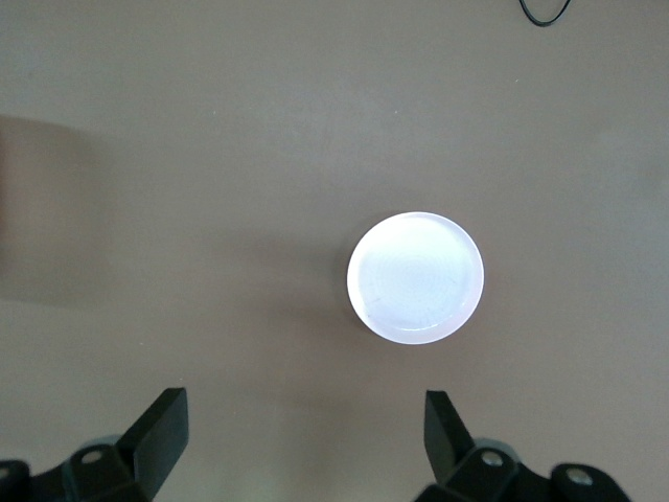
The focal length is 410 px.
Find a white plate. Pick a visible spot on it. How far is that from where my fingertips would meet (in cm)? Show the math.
Where the fingertips would meet: pixel (310, 400), depth ≈ 16.4 cm
White plate: pixel (414, 281), depth ≈ 56.5 cm
Ahead = object depth − fingertip depth = 56.5 − 16.4 = 40.1 cm
Right of the fingertips ≈ 11.9 cm
Down from the fingertips ≈ -1.9 cm
Total distance = √(ahead² + right² + down²) = √(40.1² + 11.9² + (-1.9)²) = 41.9 cm
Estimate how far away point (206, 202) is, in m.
0.56
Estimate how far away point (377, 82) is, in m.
0.53
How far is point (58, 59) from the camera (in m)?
0.53
